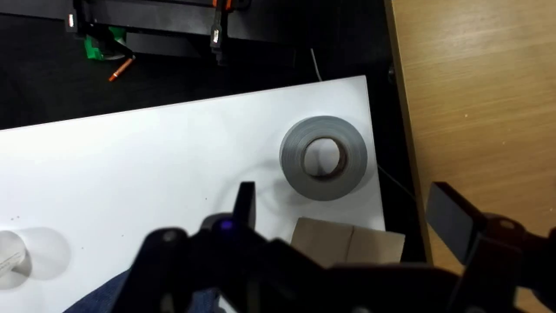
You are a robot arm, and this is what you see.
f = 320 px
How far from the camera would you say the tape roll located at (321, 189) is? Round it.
I'd say 57 cm.
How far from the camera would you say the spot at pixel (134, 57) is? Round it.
I'd say 130 cm.
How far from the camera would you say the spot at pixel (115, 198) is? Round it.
I'd say 55 cm.
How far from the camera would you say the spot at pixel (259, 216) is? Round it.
I'd say 59 cm.
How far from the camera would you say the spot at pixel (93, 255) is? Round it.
I'd say 56 cm.
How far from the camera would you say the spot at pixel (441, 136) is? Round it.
I'd say 57 cm.
